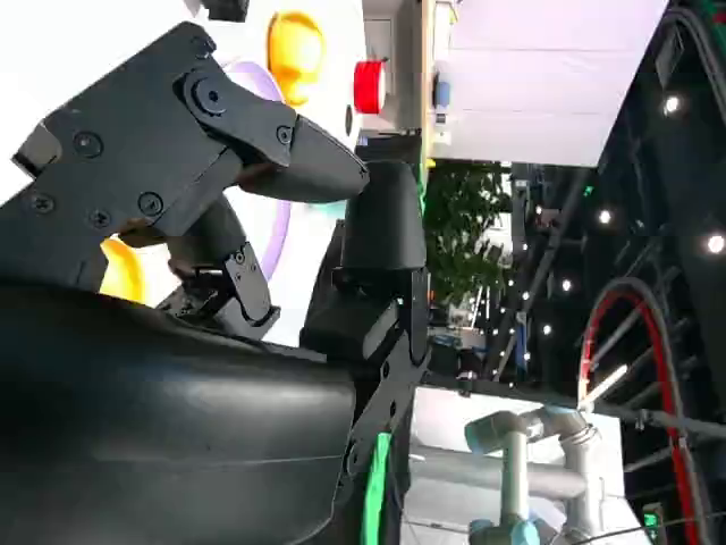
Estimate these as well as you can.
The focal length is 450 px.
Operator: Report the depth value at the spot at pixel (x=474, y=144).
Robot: 256.7 cm
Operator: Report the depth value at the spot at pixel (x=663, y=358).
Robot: 333.9 cm
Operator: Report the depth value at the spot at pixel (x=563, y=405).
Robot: 90.8 cm
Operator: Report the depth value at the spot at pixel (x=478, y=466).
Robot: 166.9 cm
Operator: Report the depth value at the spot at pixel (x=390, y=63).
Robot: 207.5 cm
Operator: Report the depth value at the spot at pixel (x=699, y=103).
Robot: 323.2 cm
